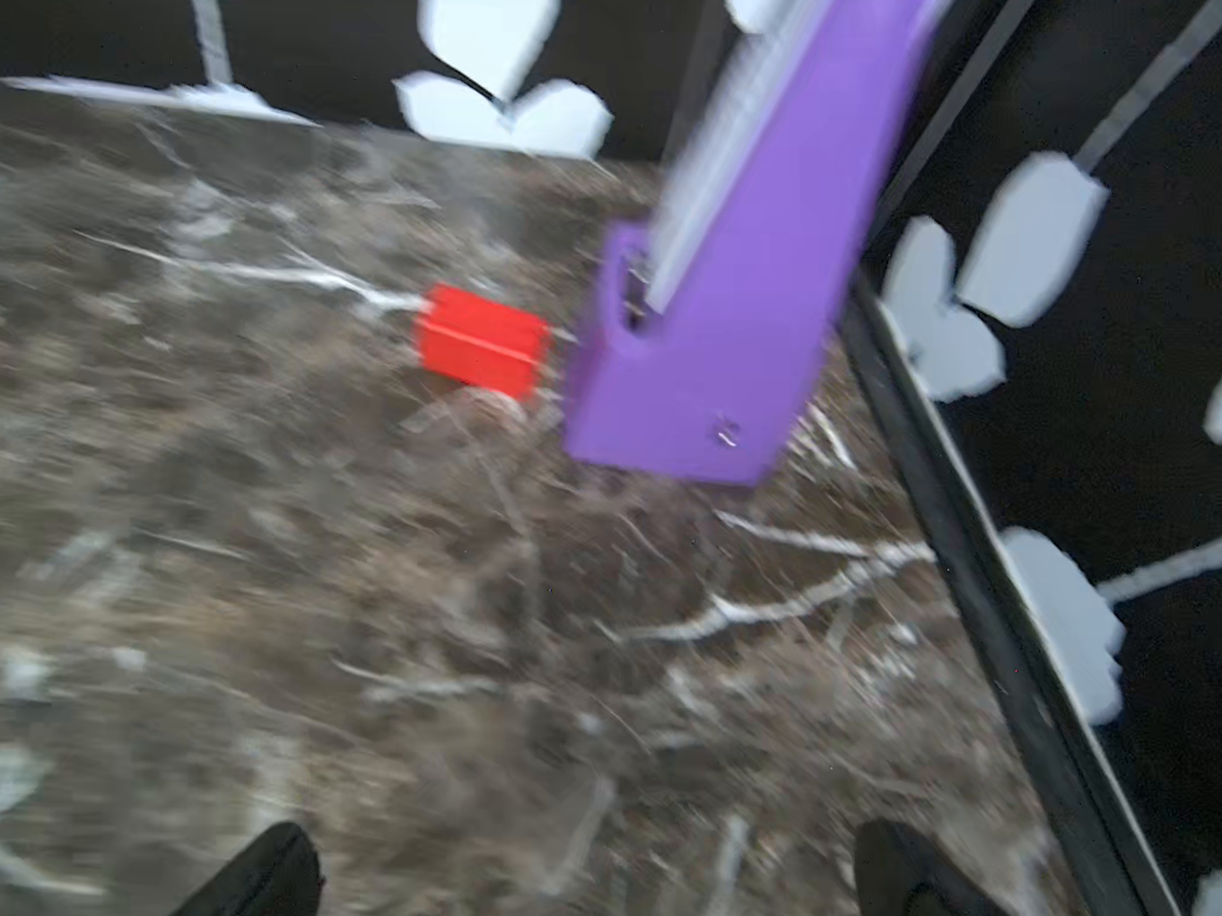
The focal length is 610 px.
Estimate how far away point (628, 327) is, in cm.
26.0
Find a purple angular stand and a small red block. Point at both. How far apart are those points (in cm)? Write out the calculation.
Purple angular stand: at (734, 321), depth: about 23.9 cm
Small red block: at (484, 337), depth: about 28.8 cm
Gap across the image: about 10.7 cm
Depth gap = 28.8 - 23.9 = 4.9 cm
Straight-line distance = sqrt(gap across the image^2 + depth gap^2) = sqrt(10.7^2 + 4.9^2) = 11.8 cm
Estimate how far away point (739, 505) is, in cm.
30.8
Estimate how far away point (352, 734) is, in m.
0.22
